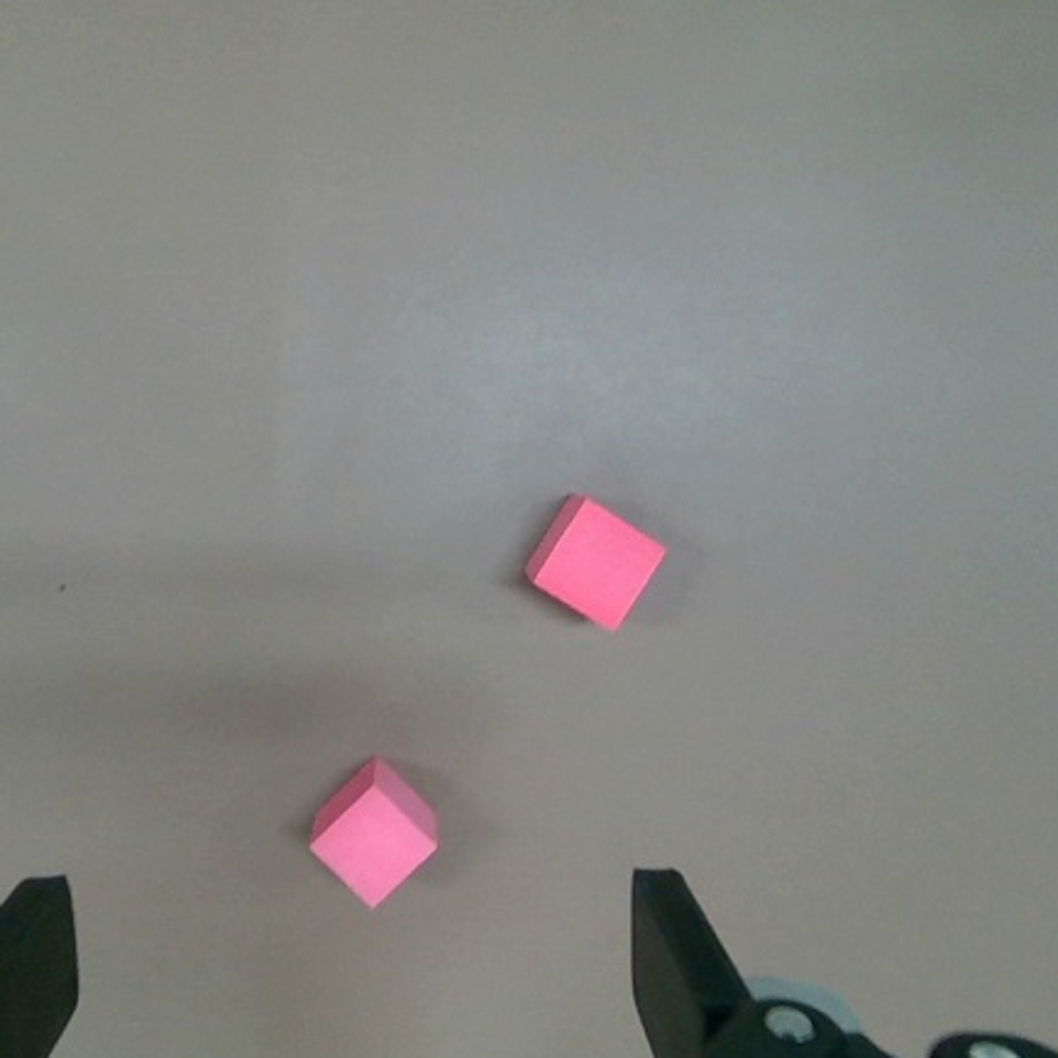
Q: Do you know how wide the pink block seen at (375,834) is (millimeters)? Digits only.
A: 71
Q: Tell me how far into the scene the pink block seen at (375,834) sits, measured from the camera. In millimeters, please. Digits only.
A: 599
